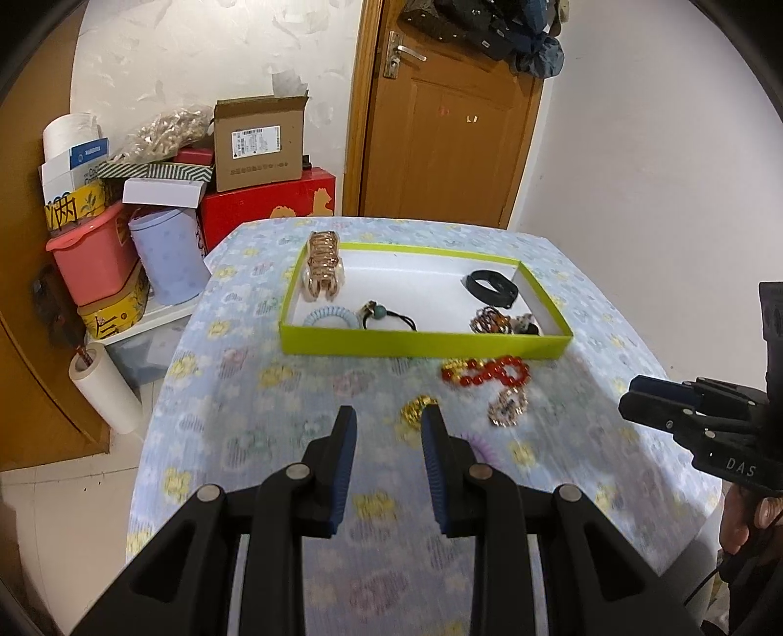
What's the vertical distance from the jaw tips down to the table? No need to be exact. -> Roughly 8 centimeters.
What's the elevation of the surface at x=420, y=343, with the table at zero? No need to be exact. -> Roughly 2 centimeters.
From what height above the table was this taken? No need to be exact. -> Roughly 19 centimeters.
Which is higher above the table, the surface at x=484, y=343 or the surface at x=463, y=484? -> The surface at x=463, y=484.
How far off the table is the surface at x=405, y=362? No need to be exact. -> Roughly 0 centimeters.
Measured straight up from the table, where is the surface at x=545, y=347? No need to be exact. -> Roughly 2 centimeters.
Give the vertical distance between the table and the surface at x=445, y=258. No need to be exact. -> Roughly 2 centimeters.
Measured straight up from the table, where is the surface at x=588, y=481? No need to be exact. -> Roughly 0 centimeters.
